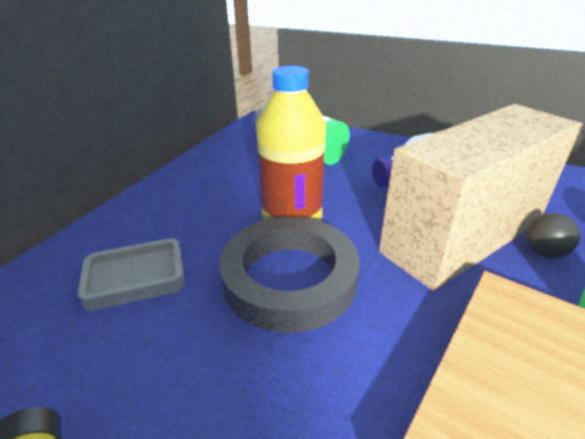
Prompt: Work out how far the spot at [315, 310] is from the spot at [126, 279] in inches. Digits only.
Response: 6.4

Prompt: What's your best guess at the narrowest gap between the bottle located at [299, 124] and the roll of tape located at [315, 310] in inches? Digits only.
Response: 0.3

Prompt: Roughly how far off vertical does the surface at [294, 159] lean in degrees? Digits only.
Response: 0

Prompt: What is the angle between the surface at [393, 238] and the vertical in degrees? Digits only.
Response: 0

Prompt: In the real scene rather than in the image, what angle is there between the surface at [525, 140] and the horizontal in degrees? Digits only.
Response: 0

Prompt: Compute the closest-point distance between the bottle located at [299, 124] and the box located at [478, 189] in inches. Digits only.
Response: 2.8

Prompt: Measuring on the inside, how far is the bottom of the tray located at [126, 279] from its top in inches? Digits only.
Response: 0.3

